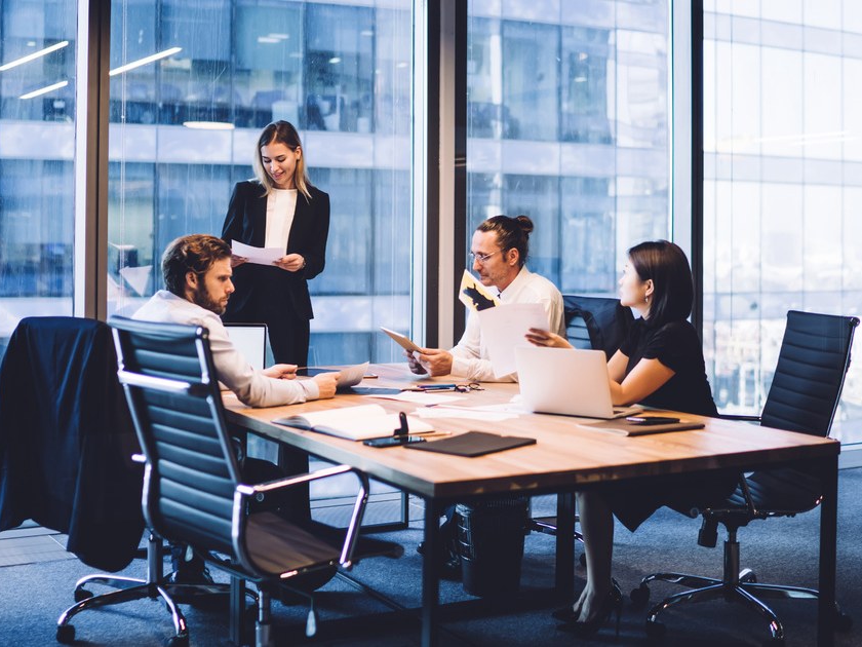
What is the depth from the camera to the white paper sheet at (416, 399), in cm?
321.5
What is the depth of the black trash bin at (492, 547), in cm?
356.8
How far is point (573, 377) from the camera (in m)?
2.799
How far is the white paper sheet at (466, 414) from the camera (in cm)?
288.9
